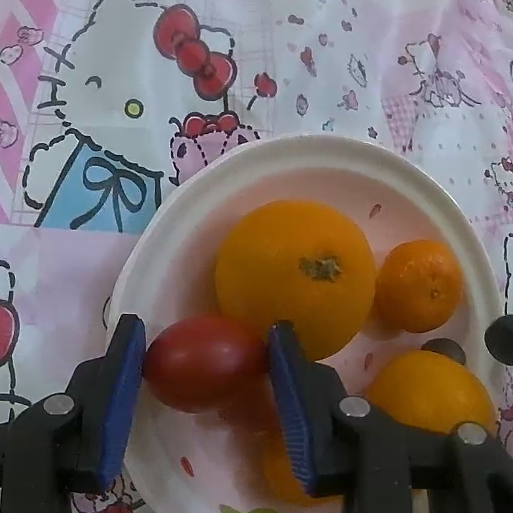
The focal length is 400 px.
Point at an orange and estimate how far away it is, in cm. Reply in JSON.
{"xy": [298, 261], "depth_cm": 12.8}
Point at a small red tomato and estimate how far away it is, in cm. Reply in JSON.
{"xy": [203, 358], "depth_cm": 11.8}
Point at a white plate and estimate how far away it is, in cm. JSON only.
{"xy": [189, 465], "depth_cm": 13.8}
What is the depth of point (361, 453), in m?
0.063
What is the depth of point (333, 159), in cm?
17.7
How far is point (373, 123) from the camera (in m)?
0.201
